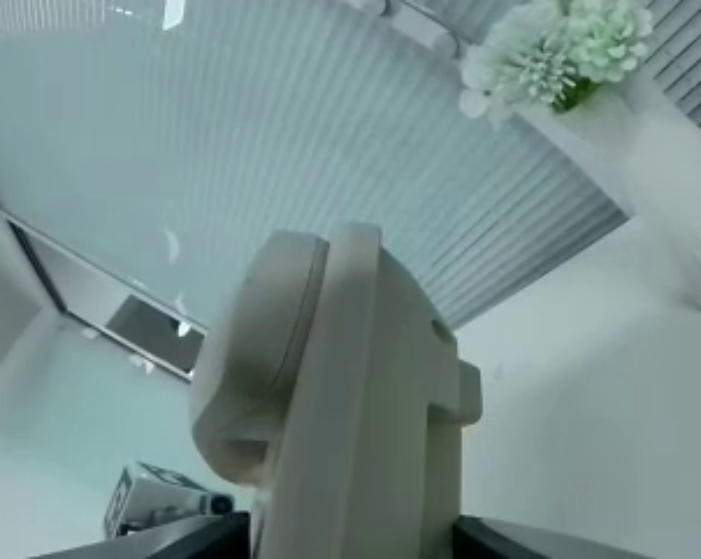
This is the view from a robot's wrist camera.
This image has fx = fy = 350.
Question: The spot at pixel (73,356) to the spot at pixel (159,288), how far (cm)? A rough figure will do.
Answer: 123 centimetres

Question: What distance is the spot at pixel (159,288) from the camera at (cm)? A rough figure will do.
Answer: 106 centimetres

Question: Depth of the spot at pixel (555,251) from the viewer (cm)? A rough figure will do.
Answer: 53 centimetres

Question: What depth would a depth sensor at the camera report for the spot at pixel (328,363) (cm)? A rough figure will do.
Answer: 9 centimetres

